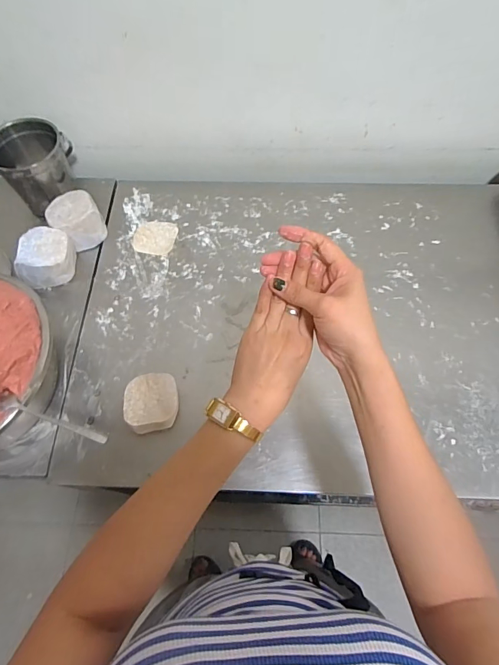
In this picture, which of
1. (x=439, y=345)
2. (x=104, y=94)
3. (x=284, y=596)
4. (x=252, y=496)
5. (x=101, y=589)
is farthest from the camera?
(x=252, y=496)

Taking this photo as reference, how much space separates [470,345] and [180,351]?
48.9cm

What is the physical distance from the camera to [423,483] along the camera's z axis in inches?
13.22

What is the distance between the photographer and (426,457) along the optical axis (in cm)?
34.4

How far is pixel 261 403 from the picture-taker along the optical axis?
0.368 m

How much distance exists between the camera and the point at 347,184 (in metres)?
0.843

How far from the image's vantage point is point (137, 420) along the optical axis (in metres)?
0.586

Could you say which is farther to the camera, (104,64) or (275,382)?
(104,64)

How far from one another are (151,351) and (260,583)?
1.303 ft

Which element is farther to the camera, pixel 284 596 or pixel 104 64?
pixel 104 64

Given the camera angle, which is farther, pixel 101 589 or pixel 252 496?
pixel 252 496

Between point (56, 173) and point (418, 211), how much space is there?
710 mm

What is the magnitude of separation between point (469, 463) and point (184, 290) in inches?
21.13

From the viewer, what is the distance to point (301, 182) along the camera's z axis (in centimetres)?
85.2

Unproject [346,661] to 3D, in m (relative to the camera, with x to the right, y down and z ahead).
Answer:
(0.054, 0.184, 0.222)

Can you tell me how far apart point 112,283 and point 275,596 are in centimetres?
56.7

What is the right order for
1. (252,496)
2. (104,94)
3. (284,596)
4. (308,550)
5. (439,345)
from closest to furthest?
(284,596)
(439,345)
(104,94)
(252,496)
(308,550)

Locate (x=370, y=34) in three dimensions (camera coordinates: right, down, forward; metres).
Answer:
(0.202, -0.497, 0.664)

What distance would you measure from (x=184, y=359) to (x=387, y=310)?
362 mm

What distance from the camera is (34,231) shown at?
693mm

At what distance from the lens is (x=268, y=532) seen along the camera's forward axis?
1263mm

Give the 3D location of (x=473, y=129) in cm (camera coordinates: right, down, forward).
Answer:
(42.9, -39.0, 76.3)

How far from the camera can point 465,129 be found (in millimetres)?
762
